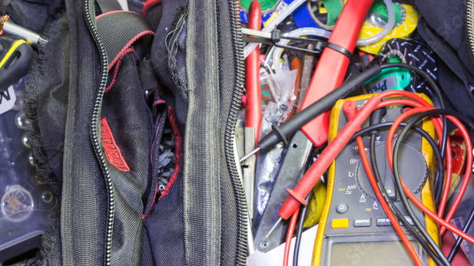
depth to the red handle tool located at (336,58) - 0.685 meters.
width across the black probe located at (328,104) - 0.011 meters.
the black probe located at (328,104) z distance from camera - 0.673 meters.
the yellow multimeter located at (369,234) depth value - 0.630 meters.
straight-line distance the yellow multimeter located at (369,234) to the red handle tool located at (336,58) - 0.149 meters.
